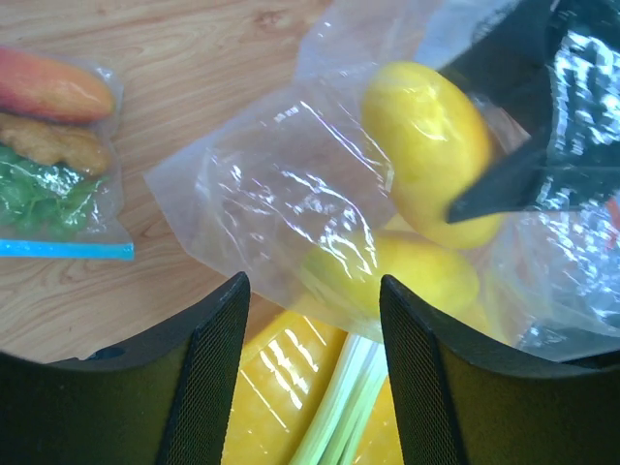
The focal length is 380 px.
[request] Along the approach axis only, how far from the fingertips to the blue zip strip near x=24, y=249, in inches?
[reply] 3.8 inches along the approach axis.
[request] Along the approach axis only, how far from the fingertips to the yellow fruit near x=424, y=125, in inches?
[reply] 1.6 inches along the approach axis.
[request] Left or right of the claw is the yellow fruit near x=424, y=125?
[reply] I'd say right.
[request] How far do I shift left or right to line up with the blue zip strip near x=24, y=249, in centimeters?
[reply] Estimate: 22.5 centimeters left.
